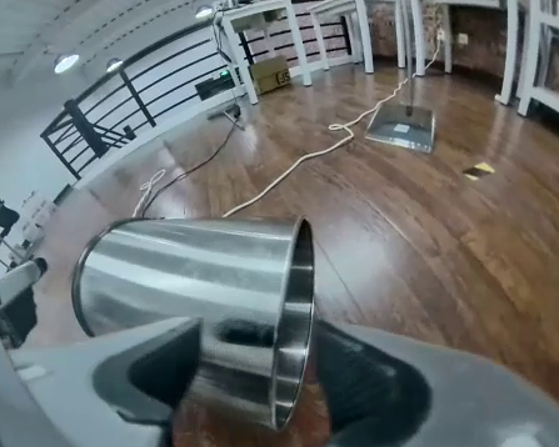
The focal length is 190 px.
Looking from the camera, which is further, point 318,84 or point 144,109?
point 144,109

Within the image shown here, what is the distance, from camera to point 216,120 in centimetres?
138.1

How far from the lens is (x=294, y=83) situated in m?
1.66

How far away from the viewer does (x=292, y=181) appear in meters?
0.58

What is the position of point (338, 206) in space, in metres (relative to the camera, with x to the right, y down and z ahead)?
(0.148, -0.042, 0.470)

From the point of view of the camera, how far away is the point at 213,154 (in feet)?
2.94

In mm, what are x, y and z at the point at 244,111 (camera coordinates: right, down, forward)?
(-253, -866, 1317)

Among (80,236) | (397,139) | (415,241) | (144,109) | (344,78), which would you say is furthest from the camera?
(144,109)

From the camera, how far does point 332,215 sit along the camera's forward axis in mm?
456

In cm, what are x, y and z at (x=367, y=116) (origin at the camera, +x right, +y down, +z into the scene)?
(40.7, -48.3, 77.2)

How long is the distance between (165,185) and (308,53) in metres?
2.53

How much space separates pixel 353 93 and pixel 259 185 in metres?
1.00

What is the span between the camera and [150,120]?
1804 mm

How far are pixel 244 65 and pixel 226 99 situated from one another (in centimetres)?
92.2

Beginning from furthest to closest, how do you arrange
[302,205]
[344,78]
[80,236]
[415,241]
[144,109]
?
[144,109] → [344,78] → [80,236] → [302,205] → [415,241]

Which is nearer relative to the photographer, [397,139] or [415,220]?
[415,220]

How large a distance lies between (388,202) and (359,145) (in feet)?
0.96

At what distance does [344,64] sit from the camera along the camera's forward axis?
2021 millimetres

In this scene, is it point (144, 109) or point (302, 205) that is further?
point (144, 109)

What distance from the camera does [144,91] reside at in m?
1.59

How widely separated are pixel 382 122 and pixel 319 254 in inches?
25.59

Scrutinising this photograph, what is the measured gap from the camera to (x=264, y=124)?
99.9cm

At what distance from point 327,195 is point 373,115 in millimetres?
580
